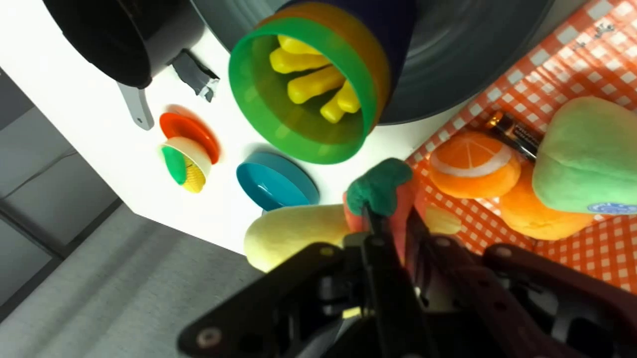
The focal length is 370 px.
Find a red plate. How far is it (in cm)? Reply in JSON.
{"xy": [192, 129], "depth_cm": 48.5}
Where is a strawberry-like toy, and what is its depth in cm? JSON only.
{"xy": [405, 196], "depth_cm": 16.1}
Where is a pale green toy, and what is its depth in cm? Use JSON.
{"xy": [587, 154], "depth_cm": 17.8}
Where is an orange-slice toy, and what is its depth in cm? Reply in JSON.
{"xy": [473, 166], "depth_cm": 23.1}
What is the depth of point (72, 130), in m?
0.775
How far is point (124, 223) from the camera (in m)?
1.640
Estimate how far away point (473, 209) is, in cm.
30.2
